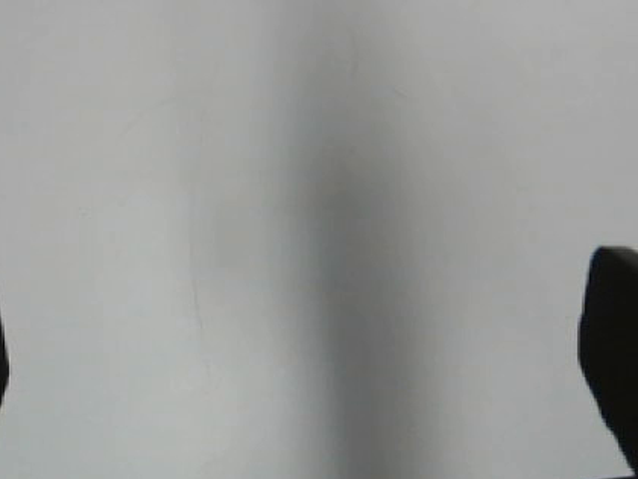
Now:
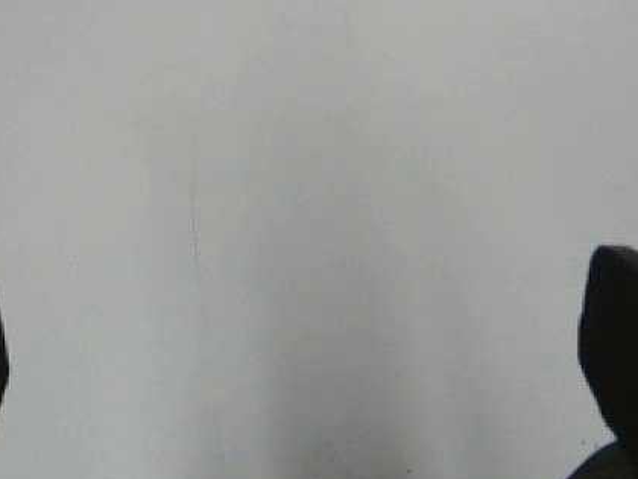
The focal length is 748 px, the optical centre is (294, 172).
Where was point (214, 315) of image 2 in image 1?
[222, 374]
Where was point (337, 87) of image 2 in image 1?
[342, 129]
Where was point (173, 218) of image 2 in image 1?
[179, 277]
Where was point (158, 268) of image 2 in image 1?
[167, 328]
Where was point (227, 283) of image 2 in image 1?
[232, 343]
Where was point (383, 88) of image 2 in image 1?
[389, 131]
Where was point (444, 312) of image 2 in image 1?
[433, 370]
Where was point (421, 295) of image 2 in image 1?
[414, 354]
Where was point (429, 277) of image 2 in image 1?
[422, 336]
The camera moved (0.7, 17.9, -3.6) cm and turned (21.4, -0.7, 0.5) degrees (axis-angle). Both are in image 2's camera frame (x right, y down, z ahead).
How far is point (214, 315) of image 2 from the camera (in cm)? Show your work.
Match in image 1: (222, 374)
Lens distortion: small
Corrected for the turn = (222, 374) rotated by (-21.4, 0.7, -0.5) degrees = (221, 726)
Disparity in y = 726 - 315 = 411 px
Pixels from centre = 726 - 172 = 554 px
Depth = (focal length * move down - pixels from centre * move ahead) / disparity = (748 * 17.9 - 554 * (-3.6)) / 411 = (13389.2 - (-1994.4)) / 411 = 15383.6 / 411 = 37.4 cm
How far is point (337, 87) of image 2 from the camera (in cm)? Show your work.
Match in image 1: (342, 129)
Lens distortion: small
Corrected for the turn = (342, 129) rotated by (-21.4, 0.7, -0.5) degrees = (355, 416)
Disparity in y = 416 - 87 = 329 px
Pixels from centre = 416 - 172 = 244 px
Depth = (focal length * move down - pixels from centre * move ahead) / disparity = (748 * 17.9 - 244 * (-3.6)) / 329 = (13389.2 - (-878.4)) / 329 = 14267.6 / 329 = 43.4 cm
